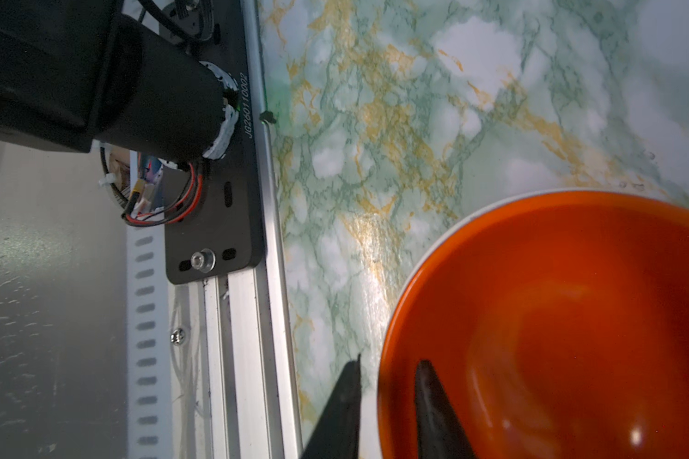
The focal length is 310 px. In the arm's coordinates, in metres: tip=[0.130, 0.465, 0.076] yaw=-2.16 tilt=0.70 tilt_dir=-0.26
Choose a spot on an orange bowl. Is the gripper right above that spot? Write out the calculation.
Orange bowl: pixel (606, 326)
Going straight down, the gripper lands at: (380, 378)
Error right in the image ≈ 0.073 m
Error up in the image ≈ 0.013 m
Image right, in the arm's axes = (cos(yaw), sin(yaw)) = (cos(-2.16), sin(-2.16)) = (-0.556, -0.831)
Image up, in the arm's axes = (-sin(yaw), cos(yaw)) = (0.831, -0.556)
Move = error right · image right + error up · image up = 0.073 · (-0.556, -0.831) + 0.013 · (0.831, -0.556) = (-0.030, -0.068) m
Target = tip + move = (0.130, 0.465) + (-0.030, -0.068) = (0.100, 0.397) m
Distance to move = √((-0.030)² + (-0.068)²) = 0.074 m
Lined up (within 0.02 m)? 0.074 ≥ 0.02, so no
